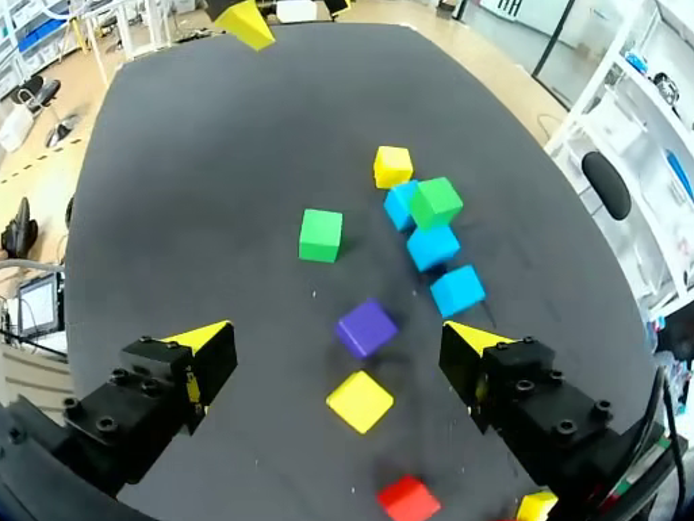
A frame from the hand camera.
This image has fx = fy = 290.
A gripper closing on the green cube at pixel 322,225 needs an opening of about 3.0 cm.
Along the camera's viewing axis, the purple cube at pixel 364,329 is 18.0 cm out.
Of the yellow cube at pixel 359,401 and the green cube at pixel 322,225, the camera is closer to the yellow cube.
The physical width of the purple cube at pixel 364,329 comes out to 3.4 cm.
